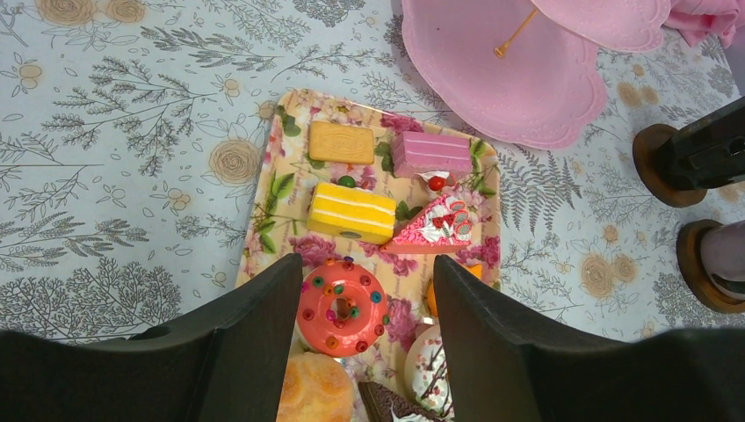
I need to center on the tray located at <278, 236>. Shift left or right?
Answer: left
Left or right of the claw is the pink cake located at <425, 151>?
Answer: right
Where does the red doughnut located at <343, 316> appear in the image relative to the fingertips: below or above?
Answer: below
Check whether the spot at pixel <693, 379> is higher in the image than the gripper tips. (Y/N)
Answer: N
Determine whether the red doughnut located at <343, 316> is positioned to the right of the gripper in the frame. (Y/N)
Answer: N
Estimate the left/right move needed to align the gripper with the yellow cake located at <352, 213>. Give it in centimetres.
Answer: left: 1.4 centimetres
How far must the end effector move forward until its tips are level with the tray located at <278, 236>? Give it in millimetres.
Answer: 93 millimetres
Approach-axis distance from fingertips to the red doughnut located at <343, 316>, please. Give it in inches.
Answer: 1.3 inches
